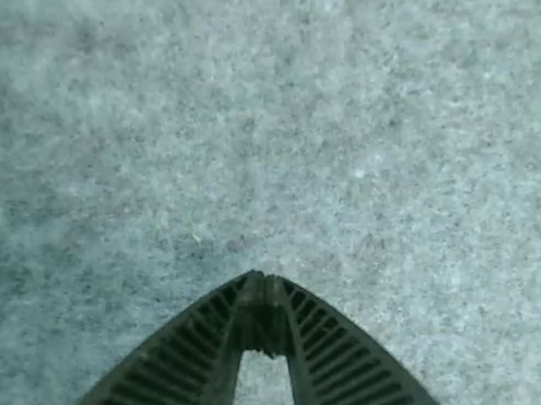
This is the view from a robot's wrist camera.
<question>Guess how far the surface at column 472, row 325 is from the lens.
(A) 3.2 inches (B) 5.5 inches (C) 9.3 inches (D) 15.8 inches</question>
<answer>B</answer>
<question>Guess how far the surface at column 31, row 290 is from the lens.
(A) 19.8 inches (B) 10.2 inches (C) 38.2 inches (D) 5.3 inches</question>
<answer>D</answer>
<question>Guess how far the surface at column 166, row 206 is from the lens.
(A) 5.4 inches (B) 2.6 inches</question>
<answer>A</answer>
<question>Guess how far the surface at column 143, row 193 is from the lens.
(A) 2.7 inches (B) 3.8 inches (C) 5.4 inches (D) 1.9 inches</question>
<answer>C</answer>
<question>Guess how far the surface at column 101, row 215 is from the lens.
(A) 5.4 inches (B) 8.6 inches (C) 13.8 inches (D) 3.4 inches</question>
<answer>A</answer>
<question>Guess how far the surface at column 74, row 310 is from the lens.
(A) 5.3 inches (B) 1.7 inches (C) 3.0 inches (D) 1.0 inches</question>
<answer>A</answer>
